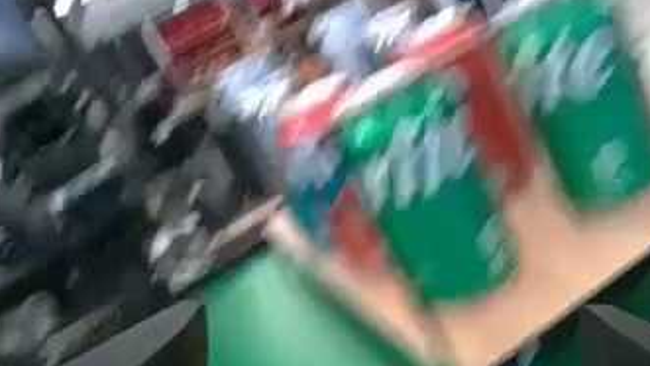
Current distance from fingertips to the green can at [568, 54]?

26.5 cm.

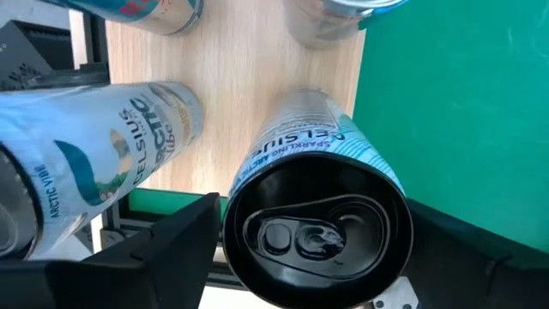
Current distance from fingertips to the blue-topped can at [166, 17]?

14.1 cm.

